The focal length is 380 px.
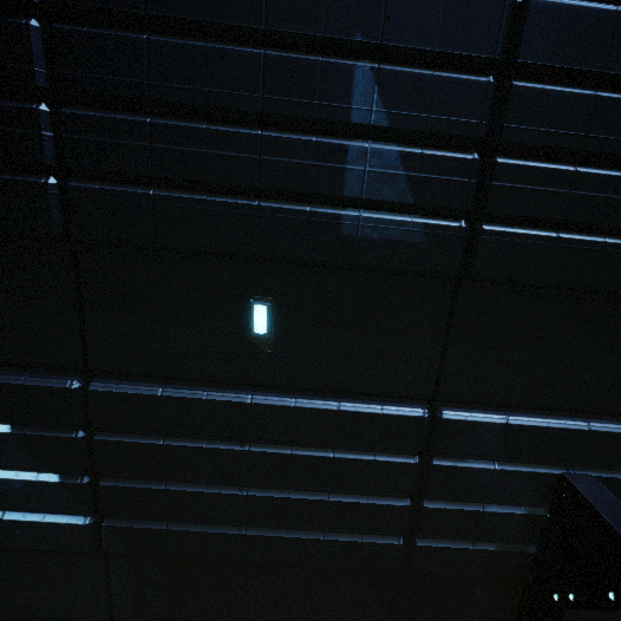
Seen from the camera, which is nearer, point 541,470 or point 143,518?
point 541,470

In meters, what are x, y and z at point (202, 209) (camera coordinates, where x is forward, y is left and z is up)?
(5.70, 1.55, 1.44)

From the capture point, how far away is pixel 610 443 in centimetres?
632

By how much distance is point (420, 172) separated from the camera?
17.9ft

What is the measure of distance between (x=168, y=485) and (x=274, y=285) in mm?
4225

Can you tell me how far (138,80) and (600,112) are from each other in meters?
6.25

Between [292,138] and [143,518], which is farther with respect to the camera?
[143,518]

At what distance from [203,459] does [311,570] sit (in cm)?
342

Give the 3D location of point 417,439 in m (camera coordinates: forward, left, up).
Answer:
(6.45, -1.90, -2.31)

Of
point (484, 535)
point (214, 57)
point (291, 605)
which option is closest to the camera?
point (214, 57)

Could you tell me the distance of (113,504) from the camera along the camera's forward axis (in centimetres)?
698

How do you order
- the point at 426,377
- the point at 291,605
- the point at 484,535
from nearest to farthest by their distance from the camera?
1. the point at 426,377
2. the point at 484,535
3. the point at 291,605

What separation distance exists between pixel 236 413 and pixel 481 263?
15.3 ft

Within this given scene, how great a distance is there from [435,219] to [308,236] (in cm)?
190

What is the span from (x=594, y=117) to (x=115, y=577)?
1167cm

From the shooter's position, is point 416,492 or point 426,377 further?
point 416,492

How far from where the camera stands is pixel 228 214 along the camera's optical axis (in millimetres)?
5697

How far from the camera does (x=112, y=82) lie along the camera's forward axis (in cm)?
537

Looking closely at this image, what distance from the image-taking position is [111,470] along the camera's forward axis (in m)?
6.81

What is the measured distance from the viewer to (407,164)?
5.43 m

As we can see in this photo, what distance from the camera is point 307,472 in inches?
263

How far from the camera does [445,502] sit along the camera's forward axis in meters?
6.81

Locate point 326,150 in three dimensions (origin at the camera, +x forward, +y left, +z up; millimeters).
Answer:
(5438, -240, 2208)
